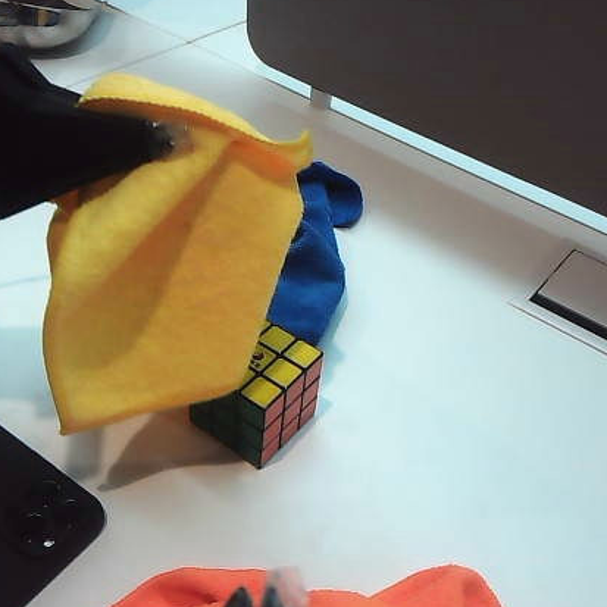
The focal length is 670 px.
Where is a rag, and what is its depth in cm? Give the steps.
Location: (159, 293)
Opposite edges: (47, 240), (271, 296)
Span in pixels = √((271 - 47)² + (296 - 240)²) = 231 px
Real span ≈ 10.7 cm
Depth = focal length · real span / span in pixels = 670 · 10.7 / 231 = 31.0 cm
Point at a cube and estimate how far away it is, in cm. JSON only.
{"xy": [262, 394], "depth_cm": 36.6}
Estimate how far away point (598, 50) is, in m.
0.52
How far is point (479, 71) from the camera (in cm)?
59.0
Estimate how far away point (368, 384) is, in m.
0.46
